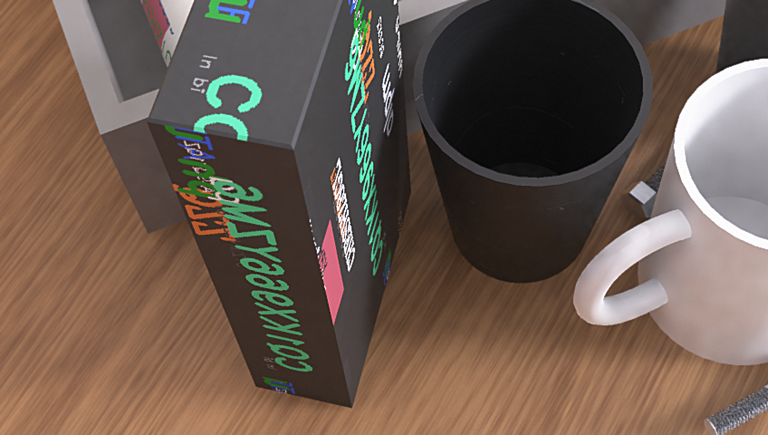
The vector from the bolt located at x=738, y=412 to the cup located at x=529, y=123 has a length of 13.1 cm.
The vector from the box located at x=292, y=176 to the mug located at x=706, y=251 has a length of 15.7 cm.
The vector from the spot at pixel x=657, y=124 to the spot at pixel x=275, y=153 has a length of 25.1 cm.
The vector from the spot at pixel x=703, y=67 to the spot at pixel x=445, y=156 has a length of 17.1 cm.
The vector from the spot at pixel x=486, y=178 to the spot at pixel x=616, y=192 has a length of 12.0 cm.
